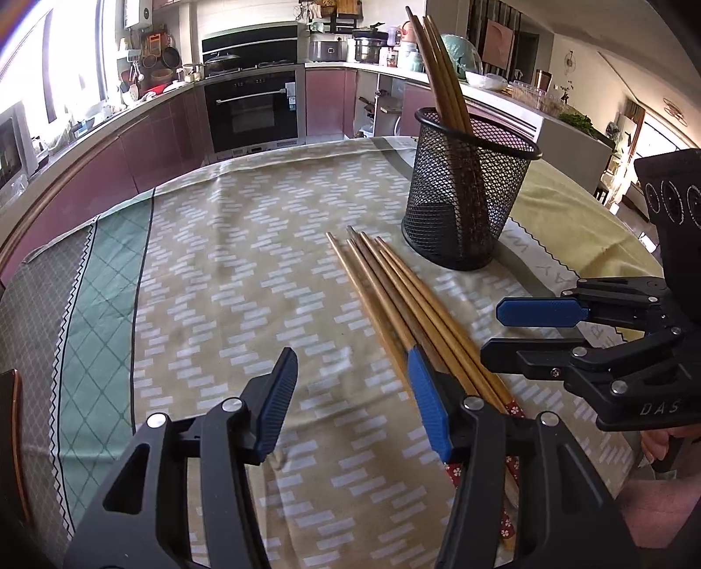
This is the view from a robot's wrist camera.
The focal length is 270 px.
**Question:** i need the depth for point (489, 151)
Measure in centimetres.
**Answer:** 12.0 cm

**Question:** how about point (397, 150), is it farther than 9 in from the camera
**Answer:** yes

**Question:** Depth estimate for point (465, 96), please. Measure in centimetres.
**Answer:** 73.2 cm

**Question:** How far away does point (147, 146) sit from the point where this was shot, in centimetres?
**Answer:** 83.2 cm

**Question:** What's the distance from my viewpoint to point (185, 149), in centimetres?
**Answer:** 140.9 cm

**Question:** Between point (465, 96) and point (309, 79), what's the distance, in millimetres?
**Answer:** 1582 mm

